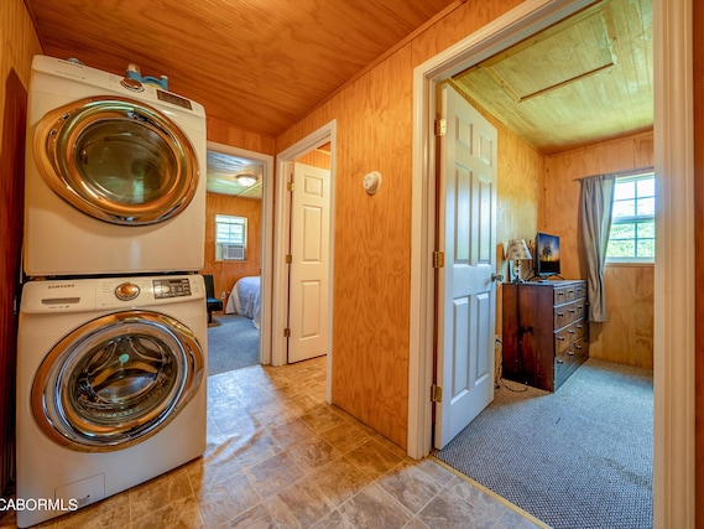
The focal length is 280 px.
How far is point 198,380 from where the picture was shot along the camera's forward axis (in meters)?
1.27

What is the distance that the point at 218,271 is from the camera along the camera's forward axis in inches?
219

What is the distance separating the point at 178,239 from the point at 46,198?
454mm

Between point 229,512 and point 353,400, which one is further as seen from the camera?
point 353,400

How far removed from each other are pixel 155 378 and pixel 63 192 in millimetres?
838

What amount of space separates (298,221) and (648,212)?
3605 mm

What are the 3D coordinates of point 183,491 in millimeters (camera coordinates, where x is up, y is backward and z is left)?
(-980, -1177, 733)

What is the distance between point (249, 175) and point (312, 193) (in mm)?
1940

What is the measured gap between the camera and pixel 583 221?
3.30 meters

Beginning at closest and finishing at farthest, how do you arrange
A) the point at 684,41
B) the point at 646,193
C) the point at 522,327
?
the point at 684,41 < the point at 522,327 < the point at 646,193

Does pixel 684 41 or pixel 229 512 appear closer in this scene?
pixel 684 41

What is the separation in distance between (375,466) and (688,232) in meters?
1.45

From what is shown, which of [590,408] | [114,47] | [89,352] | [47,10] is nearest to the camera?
[89,352]

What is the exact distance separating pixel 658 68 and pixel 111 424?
2199mm

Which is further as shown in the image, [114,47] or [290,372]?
[290,372]

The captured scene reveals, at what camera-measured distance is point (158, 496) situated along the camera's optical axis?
1.14 meters

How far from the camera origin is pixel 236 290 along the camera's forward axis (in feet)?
17.0

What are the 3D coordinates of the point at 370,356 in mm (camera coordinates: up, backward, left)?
(-552, -1709, -101)

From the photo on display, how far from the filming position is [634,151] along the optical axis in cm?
309

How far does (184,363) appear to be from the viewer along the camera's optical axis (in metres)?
1.22

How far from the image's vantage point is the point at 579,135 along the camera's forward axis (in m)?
3.06

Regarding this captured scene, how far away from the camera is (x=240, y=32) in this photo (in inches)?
57.3

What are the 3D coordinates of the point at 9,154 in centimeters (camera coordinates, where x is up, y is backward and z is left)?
(46, -109, 144)
